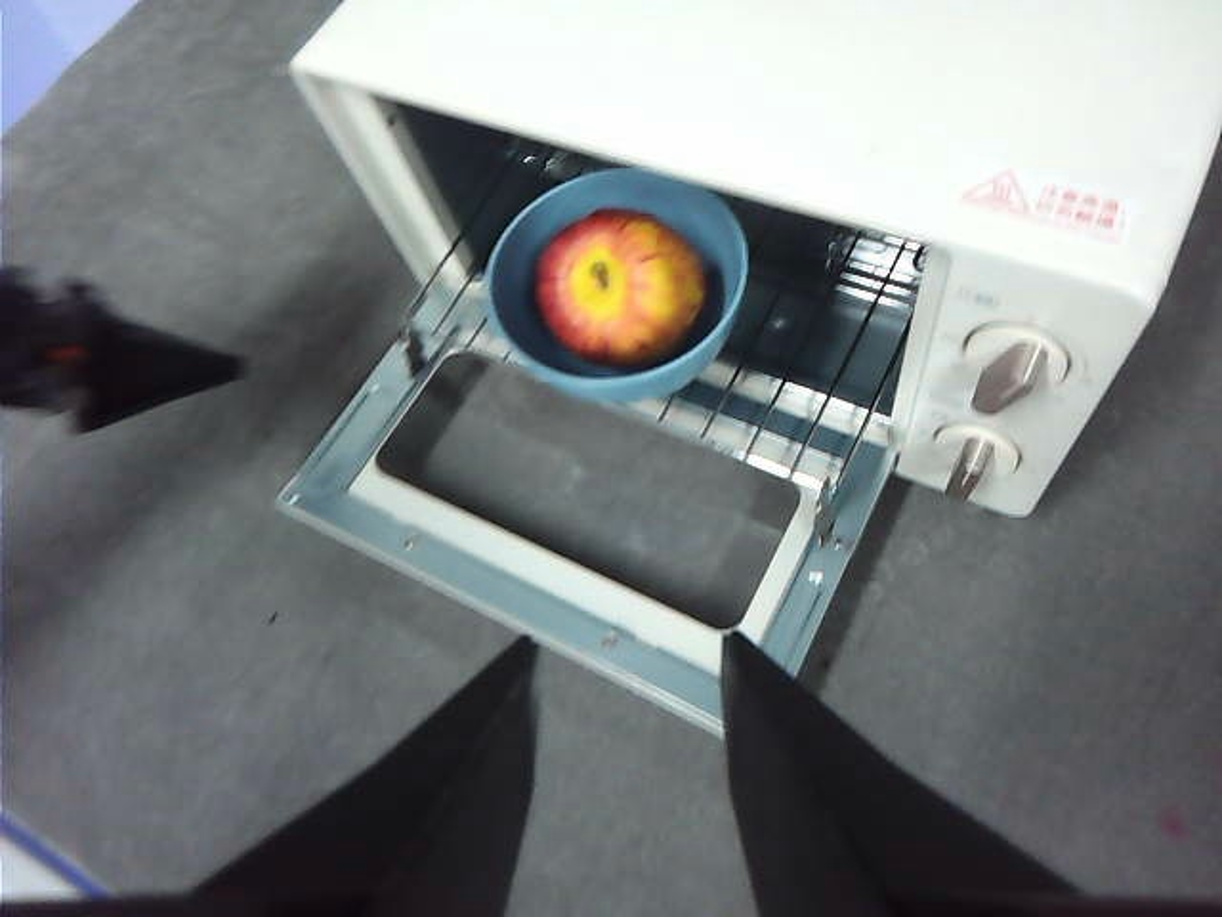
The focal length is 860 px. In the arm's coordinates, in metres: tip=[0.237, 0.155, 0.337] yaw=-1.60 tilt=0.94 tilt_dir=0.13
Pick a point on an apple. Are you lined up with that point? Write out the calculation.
Apple: at (617, 276)
Spot straight below the gripper: (769, 885)
Offset right in the picture ≈ -0.035 m
Offset up in the picture ≈ 0.217 m
Picture right, in the arm's axes = (cos(yaw), sin(yaw)) = (cos(-1.60), sin(-1.60)) = (-0.029, -1.000)
Picture up, in the arm's axes = (-sin(yaw), cos(yaw)) = (1.000, -0.029)
Move = offset right × picture right + offset up × picture up = -0.035 × (-0.029, -1.000) + 0.217 × (1.000, -0.029) = (0.218, 0.029) m
Goal = tip + move = (0.237, 0.155) + (0.218, 0.029) = (0.455, 0.184) m
Length of the move = √(0.218² + 0.029²) = 0.220 m
Lined up (within 0.02 m)? 0.220 ≥ 0.02, so no
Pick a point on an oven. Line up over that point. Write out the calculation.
Oven: at (961, 191)
Spot straight below the gripper: (769, 885)
Offset right in the picture ≈ 0.092 m
Offset up in the picture ≈ 0.187 m
Picture right, in the arm's axes = (cos(yaw), sin(yaw)) = (cos(-1.60), sin(-1.60)) = (-0.029, -1.000)
Picture up, in the arm's axes = (-sin(yaw), cos(yaw)) = (1.000, -0.029)
Move = offset right × picture right + offset up × picture up = 0.092 × (-0.029, -1.000) + 0.187 × (1.000, -0.029) = (0.184, -0.097) m
Goal = tip + move = (0.237, 0.155) + (0.184, -0.097) = (0.421, 0.058) m
Length of the move = √(0.184² + (-0.097)²) = 0.208 m
Lined up before moving (within 0.02 m)? 0.208 ≥ 0.02, so no
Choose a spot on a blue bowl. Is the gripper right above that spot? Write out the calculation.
Blue bowl: at (697, 214)
Spot straight below the gripper: (769, 885)
Offset right in the picture ≈ 0.000 m
Offset up in the picture ≈ 0.247 m
Picture right, in the arm's axes = (cos(yaw), sin(yaw)) = (cos(-1.60), sin(-1.60)) = (-0.029, -1.000)
Picture up, in the arm's axes = (-sin(yaw), cos(yaw)) = (1.000, -0.029)
Move = offset right × picture right + offset up × picture up = 0.000 × (-0.029, -1.000) + 0.247 × (1.000, -0.029) = (0.247, -0.007) m
Goal = tip + move = (0.237, 0.155) + (0.247, -0.007) = (0.484, 0.148) m
Length of the move = √(0.247² + (-0.007)²) = 0.247 m
Lined up (within 0.02 m)? 0.247 ≥ 0.02, so no
